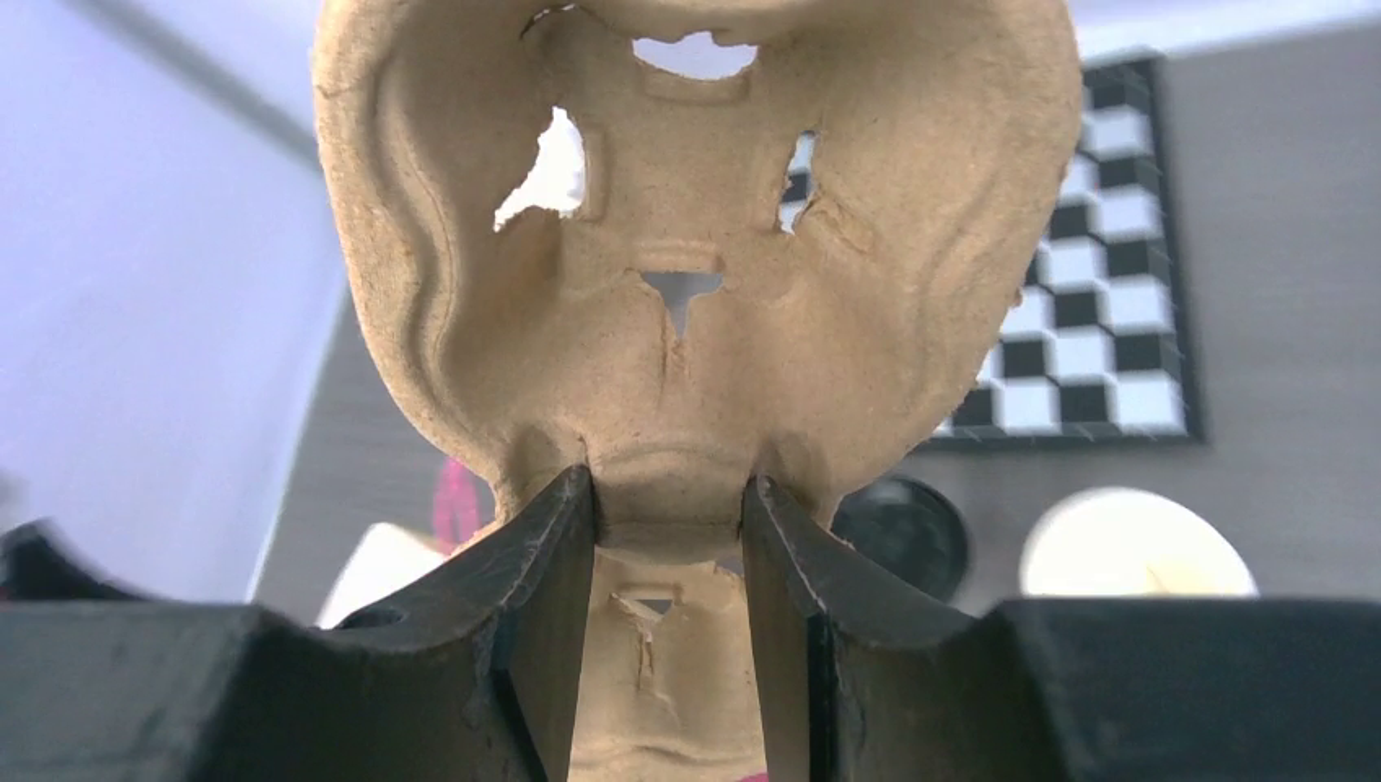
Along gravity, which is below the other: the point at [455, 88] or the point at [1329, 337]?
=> The point at [1329, 337].
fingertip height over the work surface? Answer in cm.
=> 41 cm.
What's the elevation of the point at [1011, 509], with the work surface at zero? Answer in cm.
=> 0 cm.
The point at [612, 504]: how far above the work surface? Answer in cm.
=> 42 cm.
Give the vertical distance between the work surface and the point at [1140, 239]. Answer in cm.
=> 2 cm.
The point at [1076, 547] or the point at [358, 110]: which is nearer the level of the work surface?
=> The point at [1076, 547].
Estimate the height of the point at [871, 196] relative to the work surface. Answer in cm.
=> 43 cm.
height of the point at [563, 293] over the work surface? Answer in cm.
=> 44 cm.
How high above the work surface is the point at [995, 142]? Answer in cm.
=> 45 cm.
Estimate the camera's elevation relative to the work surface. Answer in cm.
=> 55 cm.
